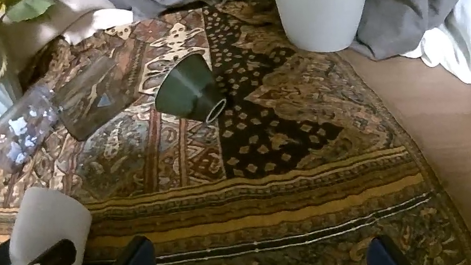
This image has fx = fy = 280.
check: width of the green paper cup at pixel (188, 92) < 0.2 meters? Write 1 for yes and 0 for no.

1

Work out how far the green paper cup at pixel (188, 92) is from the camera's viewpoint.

10.3 inches from the camera.

